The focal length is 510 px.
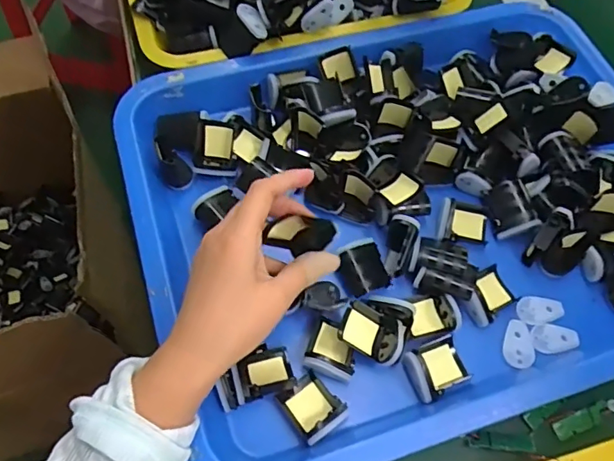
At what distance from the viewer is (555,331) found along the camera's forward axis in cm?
38.2

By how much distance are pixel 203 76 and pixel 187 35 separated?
0.192ft

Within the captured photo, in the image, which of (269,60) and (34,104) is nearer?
(269,60)

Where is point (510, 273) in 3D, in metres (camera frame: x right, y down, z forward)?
(0.162, 0.035, 0.403)

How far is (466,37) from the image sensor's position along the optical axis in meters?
0.48

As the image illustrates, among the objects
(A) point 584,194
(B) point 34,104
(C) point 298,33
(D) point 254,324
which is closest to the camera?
(D) point 254,324

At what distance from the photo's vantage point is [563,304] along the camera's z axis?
1.292ft

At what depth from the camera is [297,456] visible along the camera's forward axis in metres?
0.33

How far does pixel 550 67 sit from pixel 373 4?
0.18 m

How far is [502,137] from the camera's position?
1.450ft

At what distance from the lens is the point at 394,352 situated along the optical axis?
0.35 metres

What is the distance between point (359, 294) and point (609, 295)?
199 mm

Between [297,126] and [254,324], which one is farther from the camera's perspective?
[297,126]

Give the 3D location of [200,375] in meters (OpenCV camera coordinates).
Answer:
(-0.059, 0.081, 0.279)

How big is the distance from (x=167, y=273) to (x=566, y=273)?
1.019 feet

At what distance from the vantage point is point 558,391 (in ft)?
1.11

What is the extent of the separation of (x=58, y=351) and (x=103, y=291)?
7.81 inches

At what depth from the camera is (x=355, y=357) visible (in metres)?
0.36

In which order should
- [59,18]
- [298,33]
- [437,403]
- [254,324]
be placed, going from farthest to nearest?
[59,18]
[298,33]
[437,403]
[254,324]

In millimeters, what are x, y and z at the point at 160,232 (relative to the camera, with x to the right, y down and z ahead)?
(-109, 2, 375)

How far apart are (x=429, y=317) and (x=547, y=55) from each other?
299mm

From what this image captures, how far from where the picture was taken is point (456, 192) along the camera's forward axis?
1.422 feet

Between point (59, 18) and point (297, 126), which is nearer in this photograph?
point (297, 126)
